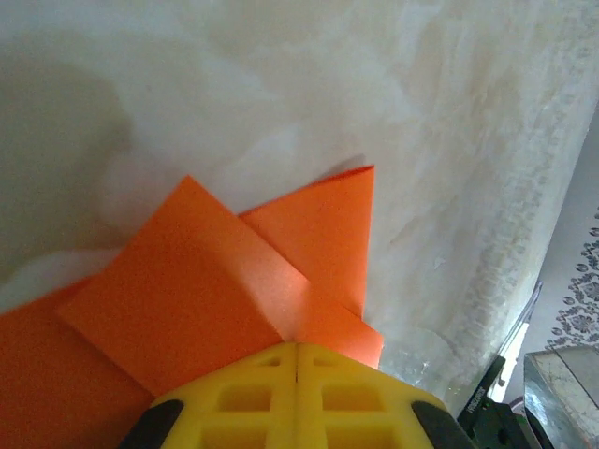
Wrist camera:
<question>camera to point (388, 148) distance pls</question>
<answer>I'd say 102 millimeters.</answer>
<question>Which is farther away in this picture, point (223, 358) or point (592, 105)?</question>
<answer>It's point (592, 105).</answer>
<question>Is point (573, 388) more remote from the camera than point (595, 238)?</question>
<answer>no</answer>
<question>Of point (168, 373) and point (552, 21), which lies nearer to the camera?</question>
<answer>Point (168, 373) is nearer the lens.</answer>
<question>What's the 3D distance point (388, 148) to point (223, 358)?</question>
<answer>~69 millimeters</answer>
